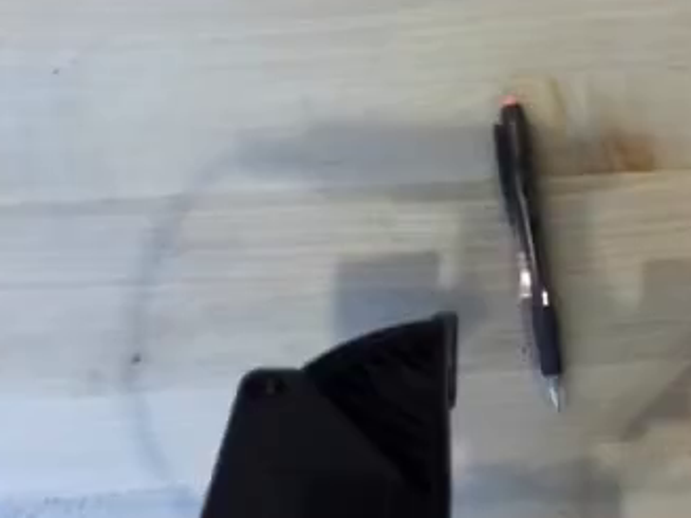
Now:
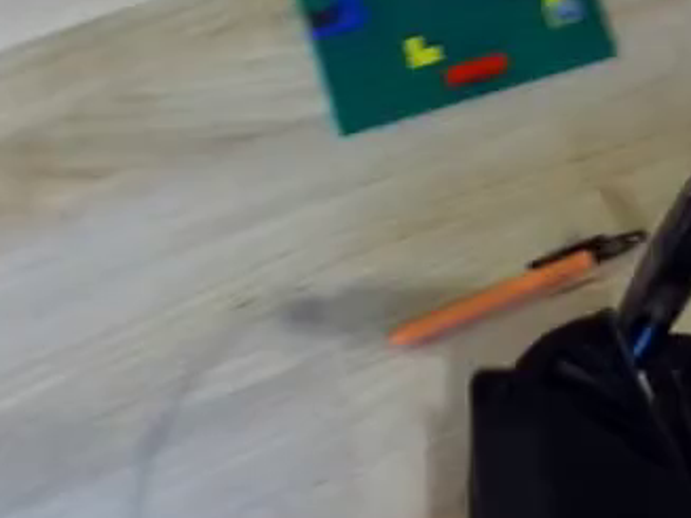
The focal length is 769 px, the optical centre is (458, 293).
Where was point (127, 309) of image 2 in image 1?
out of view
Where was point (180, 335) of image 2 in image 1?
out of view
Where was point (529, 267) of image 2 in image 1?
out of view
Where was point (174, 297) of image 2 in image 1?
out of view
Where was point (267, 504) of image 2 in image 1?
[622, 71]
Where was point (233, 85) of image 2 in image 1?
out of view
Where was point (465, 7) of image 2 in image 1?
out of view
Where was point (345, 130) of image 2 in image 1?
out of view
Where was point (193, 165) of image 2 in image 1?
out of view
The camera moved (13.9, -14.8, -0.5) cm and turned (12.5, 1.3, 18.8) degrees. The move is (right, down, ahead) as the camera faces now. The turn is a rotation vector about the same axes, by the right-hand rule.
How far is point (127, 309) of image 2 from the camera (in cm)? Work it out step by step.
Same point in image 1: out of view, so can't triangulate
Estimated depth ≈ 39.3 cm
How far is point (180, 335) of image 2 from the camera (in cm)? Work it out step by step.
Same point in image 1: out of view, so can't triangulate
Estimated depth ≈ 39.3 cm
